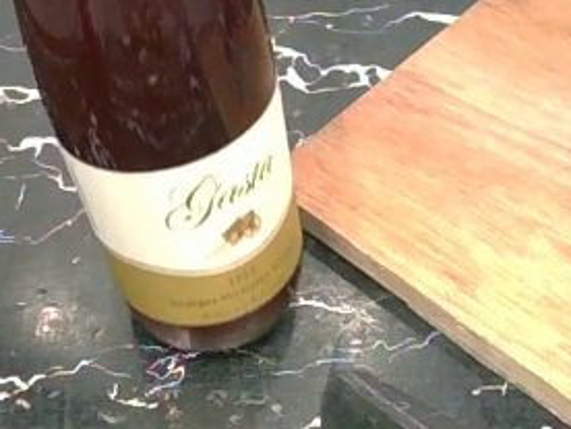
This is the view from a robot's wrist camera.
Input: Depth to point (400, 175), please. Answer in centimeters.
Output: about 39.8 centimeters
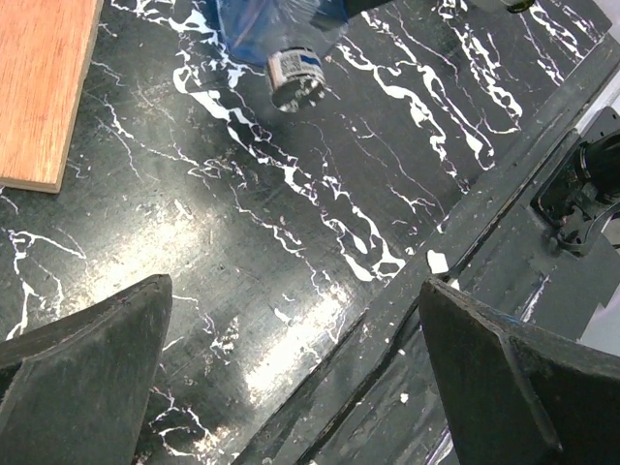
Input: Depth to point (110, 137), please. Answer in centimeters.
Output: about 26.3 centimeters
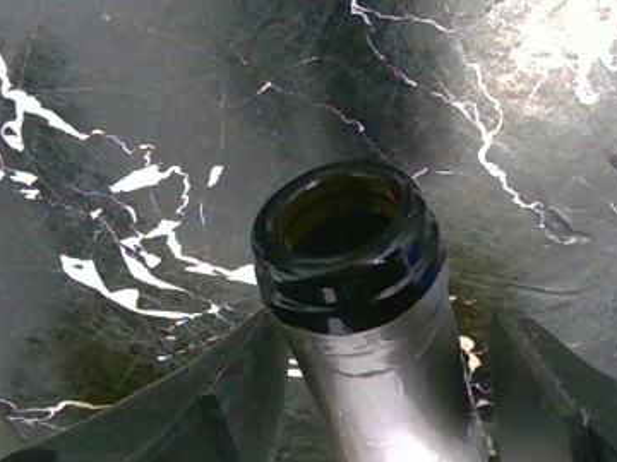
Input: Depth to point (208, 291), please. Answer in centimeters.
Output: about 19.3 centimeters
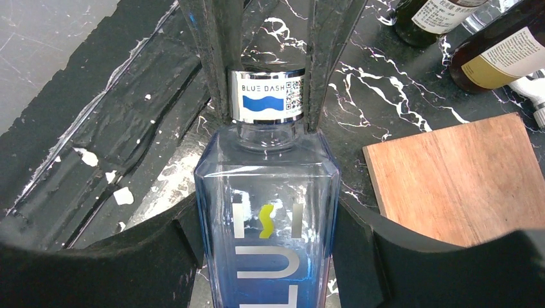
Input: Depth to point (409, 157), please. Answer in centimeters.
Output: about 32.8 centimeters
